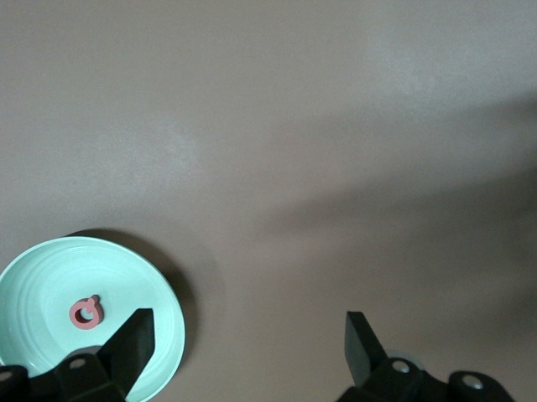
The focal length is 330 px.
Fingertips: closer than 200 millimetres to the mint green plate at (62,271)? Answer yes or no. no
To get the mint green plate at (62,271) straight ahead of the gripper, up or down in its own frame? down
